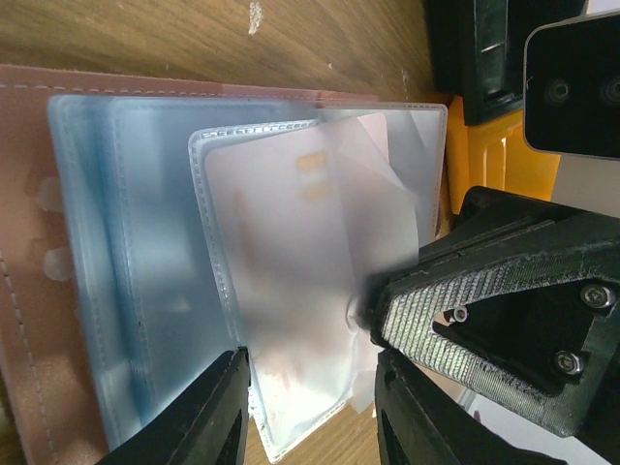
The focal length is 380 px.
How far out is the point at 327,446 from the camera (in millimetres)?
197

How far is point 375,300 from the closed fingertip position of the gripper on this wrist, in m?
0.02

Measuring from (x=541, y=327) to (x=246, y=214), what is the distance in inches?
3.69

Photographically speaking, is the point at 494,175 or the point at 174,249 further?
the point at 494,175

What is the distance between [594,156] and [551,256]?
0.06 m

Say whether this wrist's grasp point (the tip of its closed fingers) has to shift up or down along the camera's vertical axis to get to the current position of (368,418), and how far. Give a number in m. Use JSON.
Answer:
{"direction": "down", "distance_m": 0.083}

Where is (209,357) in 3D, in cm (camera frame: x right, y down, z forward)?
(-2.6, 3.2, 10.0)

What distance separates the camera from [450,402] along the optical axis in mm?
65

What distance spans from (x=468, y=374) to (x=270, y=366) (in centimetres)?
5.3

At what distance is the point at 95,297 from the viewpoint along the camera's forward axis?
0.08 meters

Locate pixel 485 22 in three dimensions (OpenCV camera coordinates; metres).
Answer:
(0.094, -0.113, 0.199)

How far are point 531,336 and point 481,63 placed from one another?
0.16 m

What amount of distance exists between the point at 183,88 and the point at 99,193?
0.04m

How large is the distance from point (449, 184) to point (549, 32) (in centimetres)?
20.1

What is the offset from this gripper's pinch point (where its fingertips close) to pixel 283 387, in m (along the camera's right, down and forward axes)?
(-0.008, 0.007, 0.007)

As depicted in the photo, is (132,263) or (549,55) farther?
(549,55)

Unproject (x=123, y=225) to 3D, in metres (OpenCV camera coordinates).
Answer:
(-0.039, -0.002, 0.081)

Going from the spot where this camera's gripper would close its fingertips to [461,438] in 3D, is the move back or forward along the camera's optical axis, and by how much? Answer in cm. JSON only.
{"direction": "back", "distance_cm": 4.0}

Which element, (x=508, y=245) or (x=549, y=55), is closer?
(x=508, y=245)

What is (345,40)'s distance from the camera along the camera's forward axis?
153 millimetres

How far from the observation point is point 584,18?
116mm

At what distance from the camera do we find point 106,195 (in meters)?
0.08

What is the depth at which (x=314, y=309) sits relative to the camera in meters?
0.10

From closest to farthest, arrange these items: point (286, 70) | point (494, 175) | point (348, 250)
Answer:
1. point (348, 250)
2. point (286, 70)
3. point (494, 175)

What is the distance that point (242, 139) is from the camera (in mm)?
89

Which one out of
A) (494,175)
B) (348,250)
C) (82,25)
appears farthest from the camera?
(494,175)

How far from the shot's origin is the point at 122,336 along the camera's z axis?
3.34 inches
